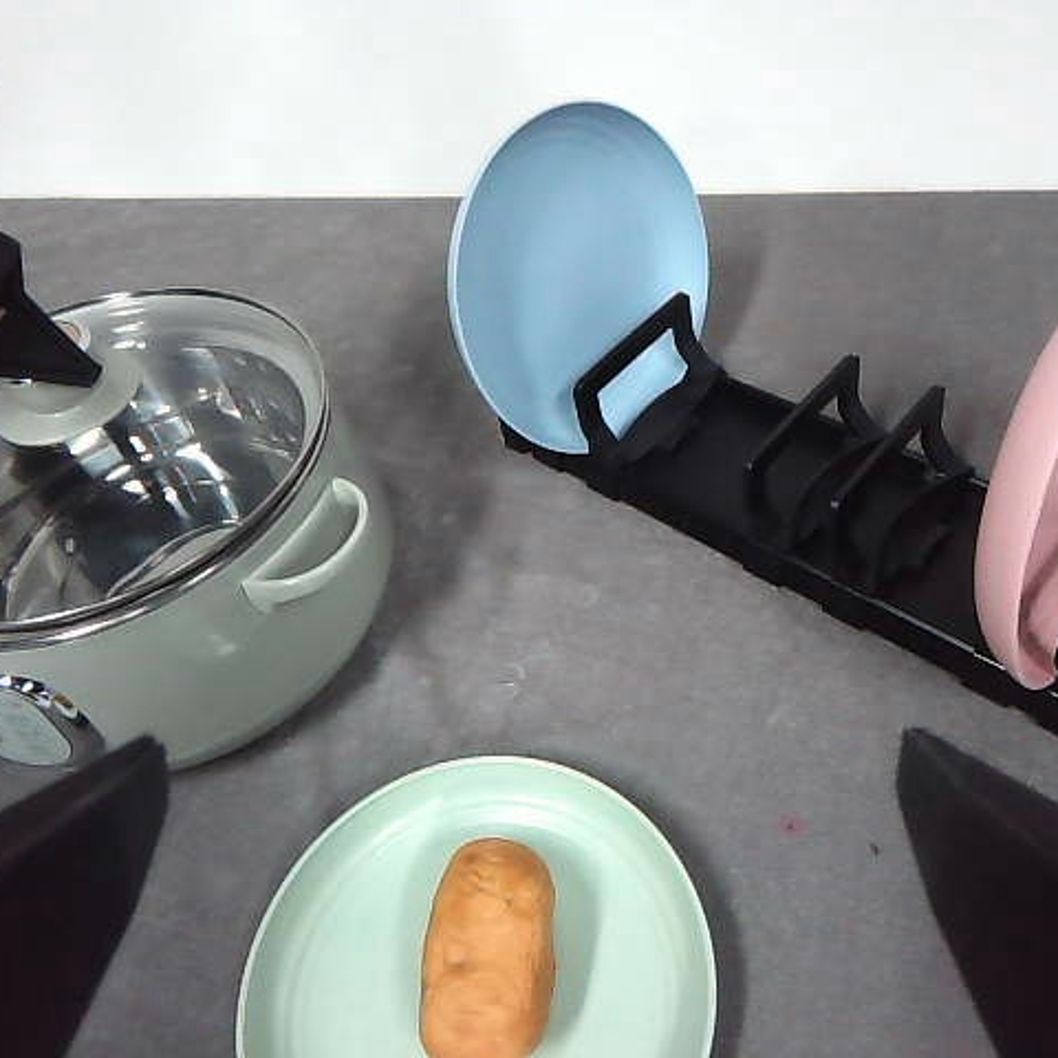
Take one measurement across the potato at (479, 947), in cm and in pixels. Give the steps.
Real size ≈ 5.1 cm
Opposite edges: (424, 947), (552, 947)
Size in pixels = 552 − 424 = 128 px
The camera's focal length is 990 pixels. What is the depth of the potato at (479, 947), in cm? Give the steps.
Distance = focal length × real size / size in pixels = 990 × 5.1 / 128 = 39.4 cm
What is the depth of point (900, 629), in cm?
50.6
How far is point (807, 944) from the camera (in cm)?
42.6
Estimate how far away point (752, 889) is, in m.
0.45
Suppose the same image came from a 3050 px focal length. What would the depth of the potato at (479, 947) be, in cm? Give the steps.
Distance = focal length × real size / size in pixels = 3050 × 5.1 / 128 = 121.5 cm
